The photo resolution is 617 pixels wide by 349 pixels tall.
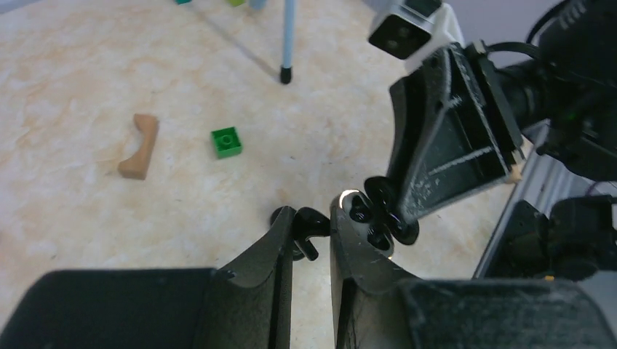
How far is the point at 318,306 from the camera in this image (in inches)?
14.60

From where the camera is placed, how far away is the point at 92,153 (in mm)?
368

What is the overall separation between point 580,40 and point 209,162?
37.6cm

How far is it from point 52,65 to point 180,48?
15.9 cm

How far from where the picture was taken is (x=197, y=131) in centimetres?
41.6

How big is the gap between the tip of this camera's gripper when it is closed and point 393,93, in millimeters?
157

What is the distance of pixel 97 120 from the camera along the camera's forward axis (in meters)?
0.385

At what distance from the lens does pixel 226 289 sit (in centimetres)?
4.1

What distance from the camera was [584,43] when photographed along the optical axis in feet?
0.685

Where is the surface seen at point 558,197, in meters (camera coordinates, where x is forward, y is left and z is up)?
(0.556, -0.438, -0.041)

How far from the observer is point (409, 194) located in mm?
199

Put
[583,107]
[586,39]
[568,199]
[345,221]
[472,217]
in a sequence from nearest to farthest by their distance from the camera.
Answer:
[345,221] → [586,39] → [583,107] → [568,199] → [472,217]

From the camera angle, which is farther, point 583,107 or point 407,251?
point 407,251

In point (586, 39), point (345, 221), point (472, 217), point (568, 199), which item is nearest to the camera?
point (345, 221)

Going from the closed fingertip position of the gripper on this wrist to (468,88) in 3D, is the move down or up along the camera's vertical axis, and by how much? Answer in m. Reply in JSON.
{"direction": "up", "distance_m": 0.077}

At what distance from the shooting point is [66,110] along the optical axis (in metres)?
0.378

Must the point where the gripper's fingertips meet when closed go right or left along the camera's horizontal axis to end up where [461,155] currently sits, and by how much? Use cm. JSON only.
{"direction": "right", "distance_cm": 10.1}

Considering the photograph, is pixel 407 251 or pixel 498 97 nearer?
pixel 498 97

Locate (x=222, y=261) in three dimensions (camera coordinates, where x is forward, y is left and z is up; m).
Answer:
(0.361, 0.105, -0.100)

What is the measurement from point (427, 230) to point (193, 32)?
46.2 cm

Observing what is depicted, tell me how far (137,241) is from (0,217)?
0.132m

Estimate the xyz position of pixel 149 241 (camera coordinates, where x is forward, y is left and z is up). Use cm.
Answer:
(34.7, 18.2, -7.4)

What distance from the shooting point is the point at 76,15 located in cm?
43.6

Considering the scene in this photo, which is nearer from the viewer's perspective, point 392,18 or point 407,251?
point 392,18

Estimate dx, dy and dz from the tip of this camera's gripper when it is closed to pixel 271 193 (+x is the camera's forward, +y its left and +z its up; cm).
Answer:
(26.1, 5.5, -0.5)

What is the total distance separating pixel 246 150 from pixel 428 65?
27.0 cm

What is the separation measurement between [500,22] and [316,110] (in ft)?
1.229
